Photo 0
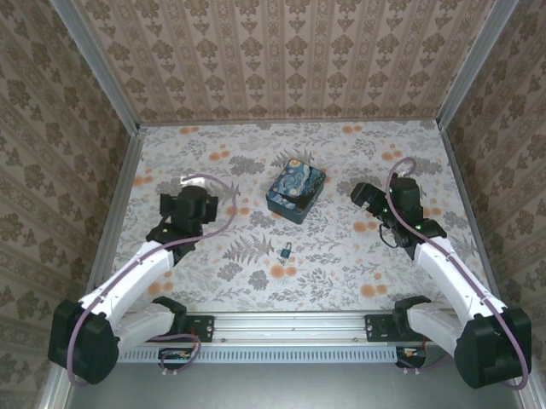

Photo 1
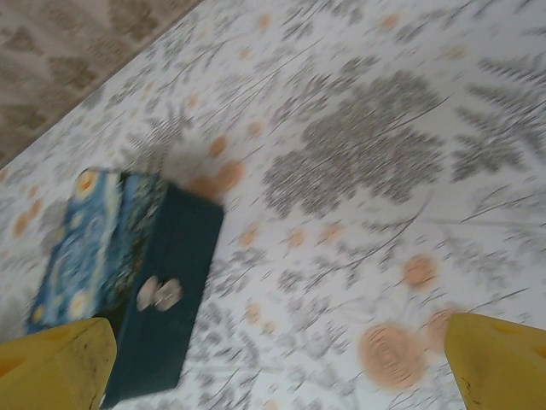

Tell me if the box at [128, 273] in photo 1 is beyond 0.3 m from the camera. No
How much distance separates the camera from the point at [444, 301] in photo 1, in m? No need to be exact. Around 0.20 m
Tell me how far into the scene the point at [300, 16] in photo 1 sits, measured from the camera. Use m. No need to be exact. Around 0.33 m
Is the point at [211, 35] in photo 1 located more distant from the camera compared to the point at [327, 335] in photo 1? Yes
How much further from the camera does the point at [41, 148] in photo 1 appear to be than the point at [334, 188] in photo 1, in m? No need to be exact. Around 0.29 m
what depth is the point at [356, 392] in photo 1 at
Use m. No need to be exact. Around 0.21 m
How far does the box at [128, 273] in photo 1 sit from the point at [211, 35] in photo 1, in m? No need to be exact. Around 0.30 m
